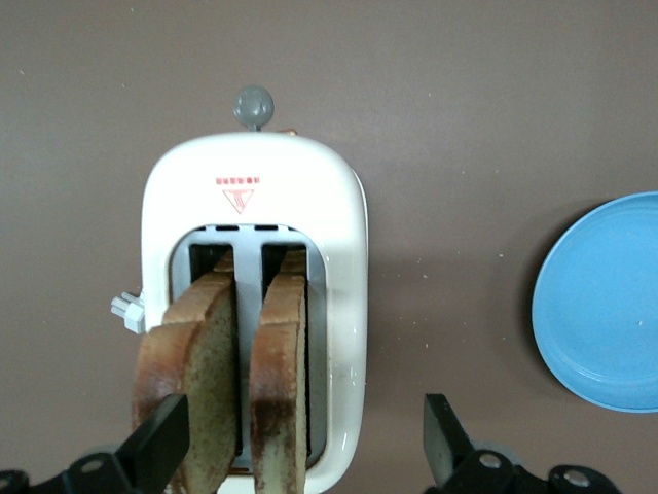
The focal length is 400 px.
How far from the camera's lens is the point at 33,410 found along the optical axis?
1.368ft

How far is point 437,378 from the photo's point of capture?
387mm

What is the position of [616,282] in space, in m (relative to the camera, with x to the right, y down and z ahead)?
(0.258, 0.028, 0.359)

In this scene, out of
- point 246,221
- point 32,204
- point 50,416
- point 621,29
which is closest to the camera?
point 246,221

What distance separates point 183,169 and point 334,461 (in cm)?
18.6

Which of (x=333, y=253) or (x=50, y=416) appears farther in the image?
(x=50, y=416)

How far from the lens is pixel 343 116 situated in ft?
1.179

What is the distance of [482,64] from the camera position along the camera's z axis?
1.137 feet

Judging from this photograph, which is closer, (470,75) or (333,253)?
(333,253)

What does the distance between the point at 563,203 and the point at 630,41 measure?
14.4cm

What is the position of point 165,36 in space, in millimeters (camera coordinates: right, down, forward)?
(-152, -195, 358)

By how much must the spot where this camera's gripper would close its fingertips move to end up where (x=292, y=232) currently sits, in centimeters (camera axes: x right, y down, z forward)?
(-1.1, -7.3, 5.3)

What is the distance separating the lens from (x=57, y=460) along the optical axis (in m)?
0.424

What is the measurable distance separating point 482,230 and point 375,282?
110mm

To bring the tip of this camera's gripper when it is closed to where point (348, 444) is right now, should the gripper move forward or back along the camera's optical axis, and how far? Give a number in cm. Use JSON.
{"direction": "forward", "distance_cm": 6.9}

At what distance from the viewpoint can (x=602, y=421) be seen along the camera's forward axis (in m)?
0.384

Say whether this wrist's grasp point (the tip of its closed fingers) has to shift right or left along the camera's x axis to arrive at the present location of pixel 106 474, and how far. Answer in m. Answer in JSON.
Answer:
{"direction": "left", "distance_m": 0.047}

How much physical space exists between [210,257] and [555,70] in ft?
1.082

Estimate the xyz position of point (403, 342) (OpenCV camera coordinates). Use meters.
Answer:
(0.069, 0.088, 0.385)

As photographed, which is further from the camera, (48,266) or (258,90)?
(48,266)

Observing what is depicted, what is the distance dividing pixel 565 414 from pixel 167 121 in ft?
1.551

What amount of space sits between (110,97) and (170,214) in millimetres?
230

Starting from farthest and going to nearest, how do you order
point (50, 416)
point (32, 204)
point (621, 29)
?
point (50, 416)
point (32, 204)
point (621, 29)

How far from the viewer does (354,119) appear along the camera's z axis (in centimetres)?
35.9

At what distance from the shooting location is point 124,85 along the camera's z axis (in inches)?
14.42

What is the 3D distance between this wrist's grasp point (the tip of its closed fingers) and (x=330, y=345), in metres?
0.058

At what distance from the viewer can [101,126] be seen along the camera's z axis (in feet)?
1.222
